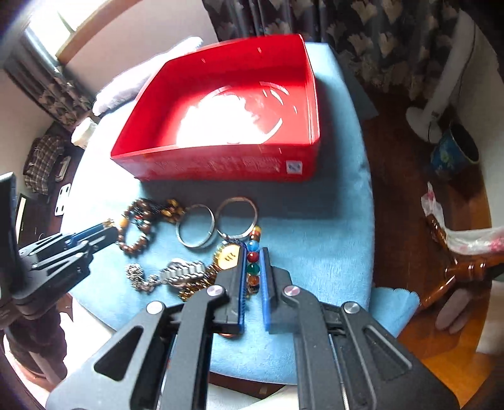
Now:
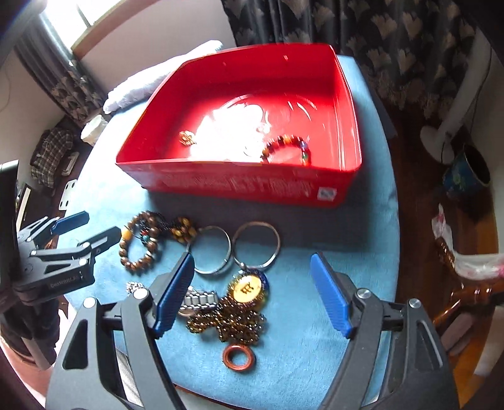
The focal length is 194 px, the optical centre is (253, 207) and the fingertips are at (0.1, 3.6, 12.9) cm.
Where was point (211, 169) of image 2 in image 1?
[193, 154]
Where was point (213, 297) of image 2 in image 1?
[200, 266]
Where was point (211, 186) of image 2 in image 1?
[195, 170]
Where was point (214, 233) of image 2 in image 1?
[199, 211]
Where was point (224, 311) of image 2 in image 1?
[211, 279]
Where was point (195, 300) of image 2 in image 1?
[185, 271]
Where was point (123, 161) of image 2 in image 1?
[117, 155]
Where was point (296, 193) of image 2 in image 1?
[267, 169]
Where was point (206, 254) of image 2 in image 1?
[193, 230]
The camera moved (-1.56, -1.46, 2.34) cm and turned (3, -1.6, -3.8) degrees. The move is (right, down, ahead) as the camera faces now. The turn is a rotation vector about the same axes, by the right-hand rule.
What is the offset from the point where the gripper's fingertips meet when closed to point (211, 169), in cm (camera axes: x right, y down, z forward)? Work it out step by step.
In image 1: (193, 154)
Lens distortion: small
Corrected for the turn = (193, 154) rotated by (-3, 1.6, 3.8) degrees = (203, 162)
Disparity in x = 203 - 211 = -8 px, too small to triangulate
Depth by eye ≈ 15.3 cm
Right of the camera = (x - centre x) · depth / focal length = (211 - 253) · 15.3 / 194 = -3.3 cm
Down from the camera = (y - centre y) · depth / focal length = (169 - 207) · 15.3 / 194 = -3.0 cm
Offset = (right, down, depth) - fingertips = (-3.3, -3.0, 15.3) - (0.1, 3.6, 12.9) = (-3.4, -6.6, 2.4) cm
Would the fingertips close on that exact spot? no
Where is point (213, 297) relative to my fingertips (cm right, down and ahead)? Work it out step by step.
In image 1: (200, 266)
Lens distortion: too large to triangulate
Depth by eye ≈ 15.6 cm
Right of the camera ≈ -3.5 cm
Down from the camera ≈ 8.0 cm
Offset = (right, down, depth) - fingertips = (-3.5, 8.0, 15.6) - (0.1, 3.6, 12.9) = (-3.6, 4.4, 2.7) cm
Would the fingertips close on that exact spot? no
